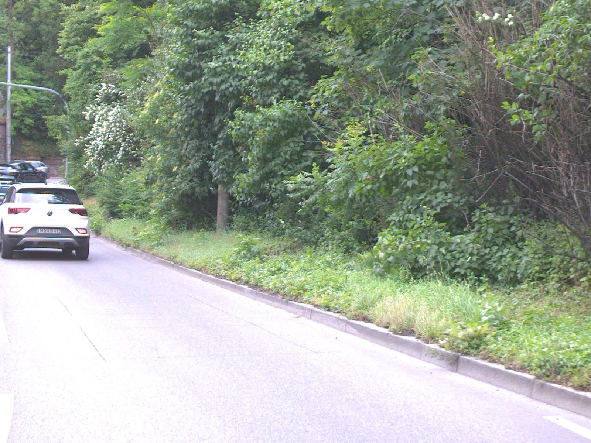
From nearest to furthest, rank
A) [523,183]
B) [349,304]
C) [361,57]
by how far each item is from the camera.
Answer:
1. [523,183]
2. [349,304]
3. [361,57]

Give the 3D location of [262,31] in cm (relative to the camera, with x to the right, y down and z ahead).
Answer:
(-65, -367, 2461)

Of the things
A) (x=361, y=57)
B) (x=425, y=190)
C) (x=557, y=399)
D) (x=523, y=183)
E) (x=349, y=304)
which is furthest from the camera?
(x=361, y=57)

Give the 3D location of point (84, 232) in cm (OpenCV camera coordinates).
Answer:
(-418, 22, 2511)

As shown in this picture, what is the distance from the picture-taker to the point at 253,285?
740 inches

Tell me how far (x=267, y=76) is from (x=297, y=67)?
700 millimetres

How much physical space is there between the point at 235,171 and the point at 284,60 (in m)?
3.78

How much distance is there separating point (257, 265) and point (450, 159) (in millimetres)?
3976

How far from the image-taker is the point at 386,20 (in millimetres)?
19797

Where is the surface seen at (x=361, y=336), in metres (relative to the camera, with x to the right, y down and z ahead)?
(0.70, 1.20, 13.35)

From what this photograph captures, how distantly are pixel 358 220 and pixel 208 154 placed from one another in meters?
9.26

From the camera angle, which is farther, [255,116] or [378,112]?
[255,116]

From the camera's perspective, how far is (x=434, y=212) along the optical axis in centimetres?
1582

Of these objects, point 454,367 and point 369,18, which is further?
point 369,18

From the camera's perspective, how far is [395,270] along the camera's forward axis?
15.3 m

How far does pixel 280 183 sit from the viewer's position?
848 inches

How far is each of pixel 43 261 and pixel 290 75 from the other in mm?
6950

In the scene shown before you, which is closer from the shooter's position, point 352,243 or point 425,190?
point 425,190

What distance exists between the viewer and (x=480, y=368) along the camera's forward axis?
10.3 metres

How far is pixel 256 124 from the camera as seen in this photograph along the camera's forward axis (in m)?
21.6

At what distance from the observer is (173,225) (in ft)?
90.7

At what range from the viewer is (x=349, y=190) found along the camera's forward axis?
17.8 meters

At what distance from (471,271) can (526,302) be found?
47.2 inches
